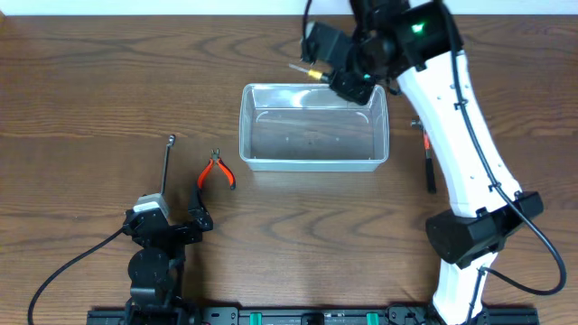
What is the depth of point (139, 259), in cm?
59.0
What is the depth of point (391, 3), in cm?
50.5
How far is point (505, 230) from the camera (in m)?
0.505
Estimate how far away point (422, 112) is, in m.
0.484
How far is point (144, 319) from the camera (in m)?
0.616
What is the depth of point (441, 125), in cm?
45.7
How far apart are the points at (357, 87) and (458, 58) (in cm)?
19.1
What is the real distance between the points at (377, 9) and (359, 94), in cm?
14.8
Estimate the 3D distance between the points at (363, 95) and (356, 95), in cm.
1.2
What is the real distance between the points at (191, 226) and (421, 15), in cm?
47.5
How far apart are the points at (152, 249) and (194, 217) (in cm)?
12.3
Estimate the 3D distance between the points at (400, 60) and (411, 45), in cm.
2.2
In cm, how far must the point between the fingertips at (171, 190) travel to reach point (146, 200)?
4.9
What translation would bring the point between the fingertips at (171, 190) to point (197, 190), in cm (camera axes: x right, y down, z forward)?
5.2, 0.1, -1.5
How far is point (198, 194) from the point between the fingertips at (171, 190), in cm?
5.5
